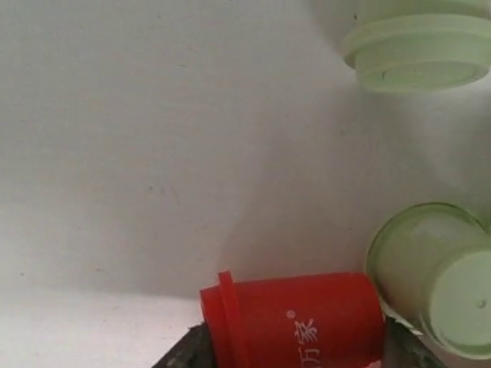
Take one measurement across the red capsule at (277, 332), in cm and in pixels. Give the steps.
Real span: about 4.1 cm
Endpoints: (214, 348), (378, 308)
Span in pixels = sqrt((378 - 214)^2 + (348 - 308)^2) = 169 px
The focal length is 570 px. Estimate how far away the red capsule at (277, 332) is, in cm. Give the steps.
Distance = focal length * real span / span in pixels = 570 * 4.1 / 169 = 13.8 cm
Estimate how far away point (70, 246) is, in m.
0.160
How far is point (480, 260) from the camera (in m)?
0.115
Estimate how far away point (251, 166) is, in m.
0.153
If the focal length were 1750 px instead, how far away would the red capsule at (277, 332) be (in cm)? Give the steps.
Distance = focal length * real span / span in pixels = 1750 * 4.1 / 169 = 42.5 cm
